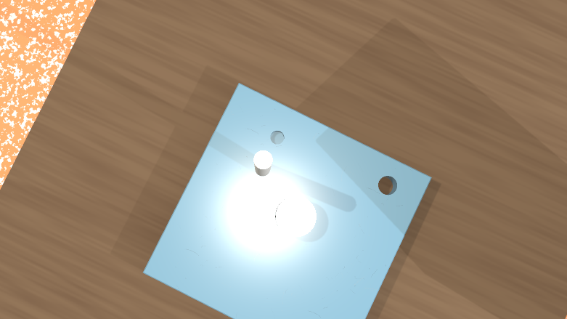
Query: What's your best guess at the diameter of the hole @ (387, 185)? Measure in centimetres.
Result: 1.0 centimeters
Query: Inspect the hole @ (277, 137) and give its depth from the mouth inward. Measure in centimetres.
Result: 0.3 centimeters
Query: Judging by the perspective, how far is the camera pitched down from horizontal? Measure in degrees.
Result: 85°
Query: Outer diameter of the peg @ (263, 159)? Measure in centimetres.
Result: 0.8 centimeters
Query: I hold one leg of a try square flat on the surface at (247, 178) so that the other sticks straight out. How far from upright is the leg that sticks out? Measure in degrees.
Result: 0°
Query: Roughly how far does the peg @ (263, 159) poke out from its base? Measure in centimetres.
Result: 6.0 centimeters
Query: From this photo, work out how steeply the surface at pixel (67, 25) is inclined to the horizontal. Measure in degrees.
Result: 0°
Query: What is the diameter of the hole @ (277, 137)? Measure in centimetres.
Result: 0.7 centimeters
